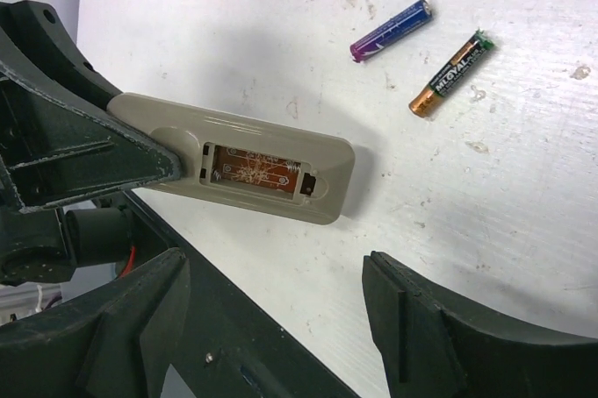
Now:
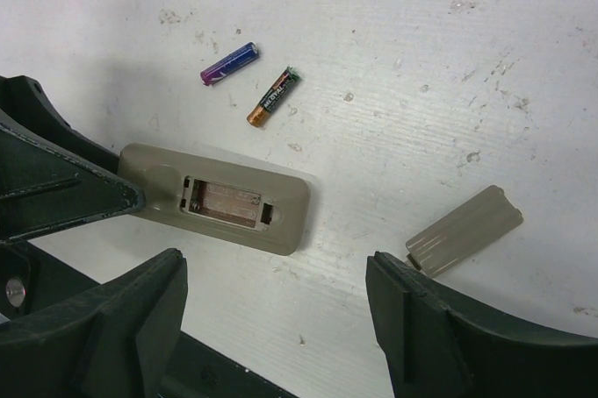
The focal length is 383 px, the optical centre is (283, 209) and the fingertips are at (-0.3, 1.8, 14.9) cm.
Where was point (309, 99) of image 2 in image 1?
[507, 77]
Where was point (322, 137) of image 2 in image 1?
[525, 134]
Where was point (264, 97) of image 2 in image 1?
[437, 77]
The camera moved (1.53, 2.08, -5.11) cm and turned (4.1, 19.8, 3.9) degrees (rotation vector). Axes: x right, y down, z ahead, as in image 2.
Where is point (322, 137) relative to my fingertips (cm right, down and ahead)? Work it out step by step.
In image 1: (525, 134)
Lens distortion: small
Corrected for the turn = (525, 134) rotated by (-4.1, -19.8, -3.9) degrees = (363, 160)
Parallax in x = 363 - 322 = 41 px
Pixels from centre = 363 - 283 = 80 px
Depth = (focal length * move right - pixels from centre * move ahead) / parallax = (383 * 1.53 - 80 * (-5.11)) / 41 = (585.99 - (-408.8)) / 41 = 994.79 / 41 = 24.3 cm
Right of the camera = (x - centre x) * depth / focal length = (322 - 283) * 24.3 / 383 = 2.5 cm
Down from the camera = (y - centre y) * depth / focal length = (137 - 209) * 24.3 / 383 = -4.6 cm
From the fingertips = (right, down, depth) - fingertips = (2.5, -4.6, 24.3) - (-0.3, 1.8, 14.9) = (2.8, -6.4, 9.4) cm
Would closing now pinch that exact spot? no
